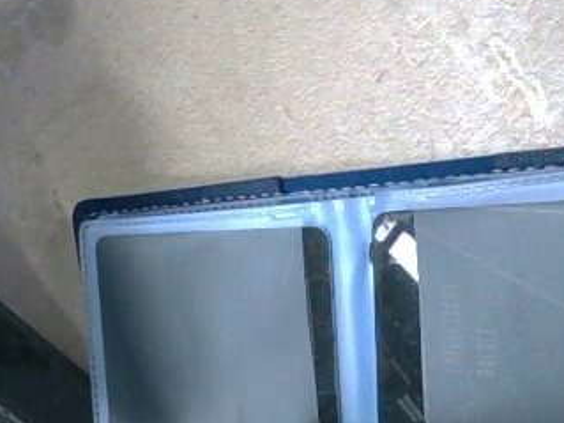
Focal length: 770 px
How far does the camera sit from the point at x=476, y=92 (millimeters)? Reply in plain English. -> The camera is separated from the point at x=476, y=92 by 139mm.
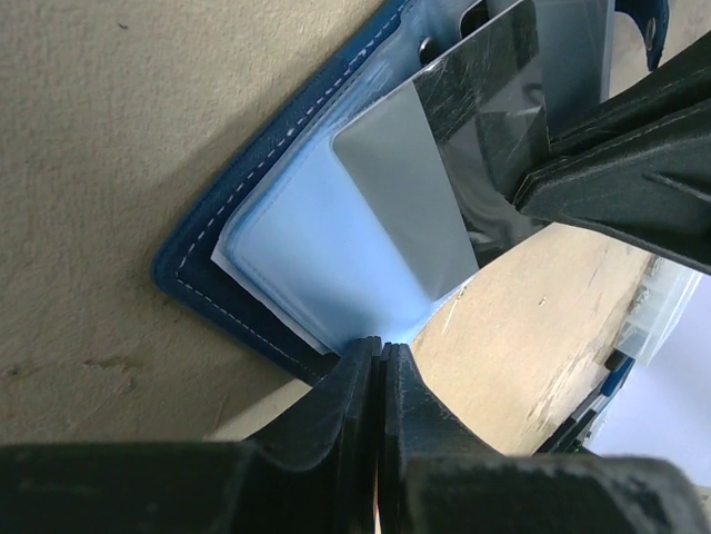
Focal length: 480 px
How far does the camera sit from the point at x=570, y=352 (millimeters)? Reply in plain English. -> The camera is separated from the point at x=570, y=352 by 402mm.
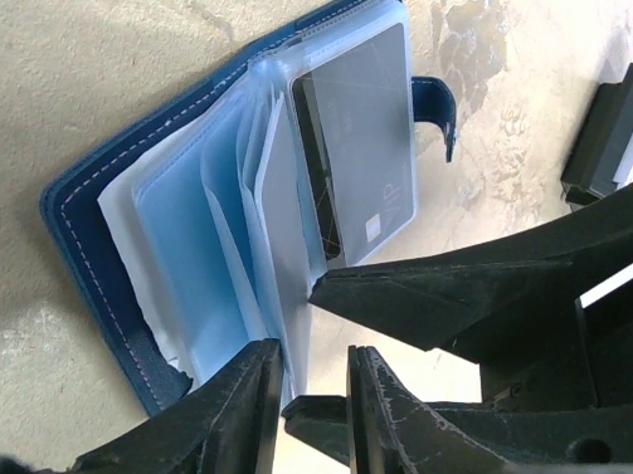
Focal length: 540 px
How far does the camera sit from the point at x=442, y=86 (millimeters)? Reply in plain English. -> The camera is separated from the point at x=442, y=86 by 243mm.
